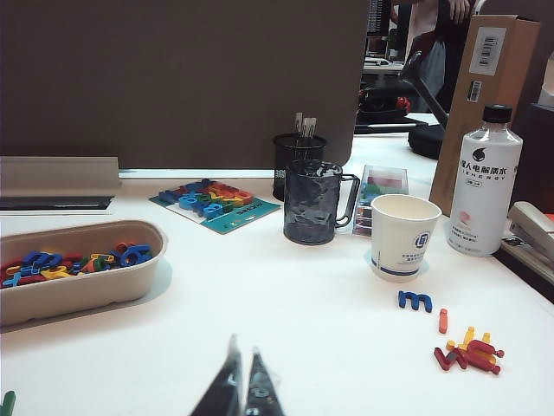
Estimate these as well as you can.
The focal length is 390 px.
From the viewpoint of this photo, pixel (522,119) is 56.6 cm away.
Measured from the camera, the closer of pixel (21,172) and pixel (37,344) is pixel (37,344).
Comparing how far pixel (69,337) and pixel (316,93) are from the camera, the farther is pixel (316,93).
The distance between the camera and pixel (12,106) comes out to 63.6 cm.
